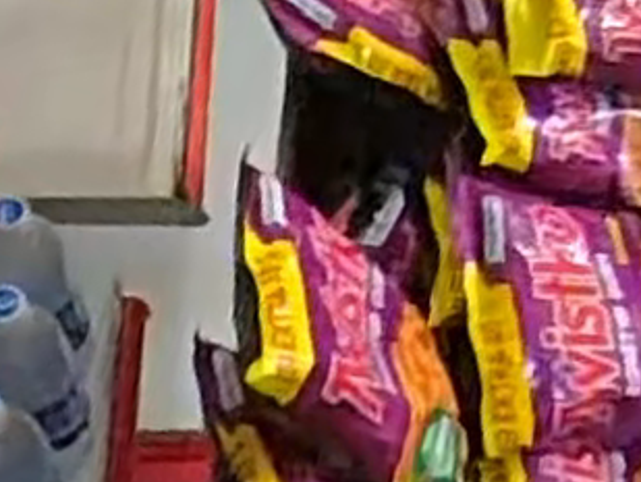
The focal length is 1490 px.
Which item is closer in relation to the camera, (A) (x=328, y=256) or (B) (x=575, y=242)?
(A) (x=328, y=256)

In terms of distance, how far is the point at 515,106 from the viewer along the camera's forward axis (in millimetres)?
861

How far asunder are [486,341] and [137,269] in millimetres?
556

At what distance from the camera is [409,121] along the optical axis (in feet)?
3.029

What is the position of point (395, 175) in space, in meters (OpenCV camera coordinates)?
(0.043, -0.038, 0.855)

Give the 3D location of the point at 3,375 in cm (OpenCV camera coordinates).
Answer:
(-22.1, 9.3, 103.2)

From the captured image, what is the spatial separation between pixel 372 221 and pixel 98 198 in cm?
43.6

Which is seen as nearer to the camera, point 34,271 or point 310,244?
point 310,244

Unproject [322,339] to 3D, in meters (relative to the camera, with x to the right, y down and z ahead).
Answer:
(0.001, 0.046, 0.694)

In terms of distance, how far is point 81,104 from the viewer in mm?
1386

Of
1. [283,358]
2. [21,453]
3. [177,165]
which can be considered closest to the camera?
[283,358]

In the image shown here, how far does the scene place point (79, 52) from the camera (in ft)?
4.446

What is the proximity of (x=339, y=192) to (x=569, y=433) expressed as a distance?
0.225 m

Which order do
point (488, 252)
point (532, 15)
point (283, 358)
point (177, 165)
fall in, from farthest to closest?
point (177, 165) > point (532, 15) > point (488, 252) > point (283, 358)

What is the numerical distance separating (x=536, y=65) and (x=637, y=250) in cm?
11.9

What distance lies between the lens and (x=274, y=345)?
66.9 cm

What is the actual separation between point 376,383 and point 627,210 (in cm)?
23.7

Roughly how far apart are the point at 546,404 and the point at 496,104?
177 millimetres

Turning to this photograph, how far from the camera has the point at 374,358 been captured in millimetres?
726

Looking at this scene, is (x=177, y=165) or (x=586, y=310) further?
(x=177, y=165)

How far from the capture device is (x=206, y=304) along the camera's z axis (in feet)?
4.368

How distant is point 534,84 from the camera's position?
2.822 ft

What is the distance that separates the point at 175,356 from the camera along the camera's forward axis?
134.2 centimetres
